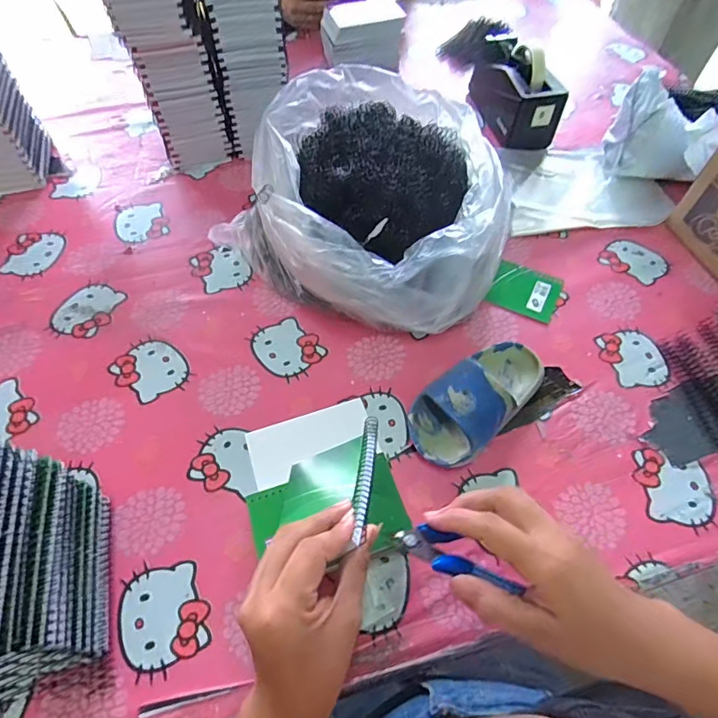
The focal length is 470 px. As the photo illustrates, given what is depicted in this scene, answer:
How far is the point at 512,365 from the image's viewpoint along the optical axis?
53.0 cm

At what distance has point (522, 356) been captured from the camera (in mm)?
530

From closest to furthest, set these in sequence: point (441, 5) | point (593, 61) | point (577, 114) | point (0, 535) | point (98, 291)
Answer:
1. point (0, 535)
2. point (98, 291)
3. point (577, 114)
4. point (593, 61)
5. point (441, 5)

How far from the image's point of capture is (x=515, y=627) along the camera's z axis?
266 millimetres

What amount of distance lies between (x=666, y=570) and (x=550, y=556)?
24.5cm

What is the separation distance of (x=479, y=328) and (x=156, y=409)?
1.270 ft

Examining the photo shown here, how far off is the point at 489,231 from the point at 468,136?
0.160 m

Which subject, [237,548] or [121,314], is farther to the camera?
[121,314]

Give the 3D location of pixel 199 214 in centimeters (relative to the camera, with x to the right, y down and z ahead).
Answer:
(-23.2, -21.1, 68.3)

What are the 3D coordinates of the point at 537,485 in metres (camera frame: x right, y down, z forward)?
(0.178, 0.126, 0.466)

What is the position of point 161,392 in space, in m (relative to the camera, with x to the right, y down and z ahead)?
(-0.221, 0.038, 0.524)

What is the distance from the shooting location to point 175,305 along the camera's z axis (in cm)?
58.9

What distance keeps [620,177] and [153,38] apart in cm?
69.7

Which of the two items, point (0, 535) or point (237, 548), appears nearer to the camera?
point (0, 535)

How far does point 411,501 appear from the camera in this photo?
0.455 metres

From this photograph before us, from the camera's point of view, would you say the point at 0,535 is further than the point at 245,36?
No

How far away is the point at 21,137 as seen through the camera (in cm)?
66.3

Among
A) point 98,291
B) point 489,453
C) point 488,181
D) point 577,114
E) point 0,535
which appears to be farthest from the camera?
point 577,114

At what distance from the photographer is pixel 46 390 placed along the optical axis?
1.721ft

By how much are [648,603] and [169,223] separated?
0.683m

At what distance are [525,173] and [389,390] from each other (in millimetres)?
478

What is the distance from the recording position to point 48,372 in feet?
1.763

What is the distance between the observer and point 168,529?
1.459ft
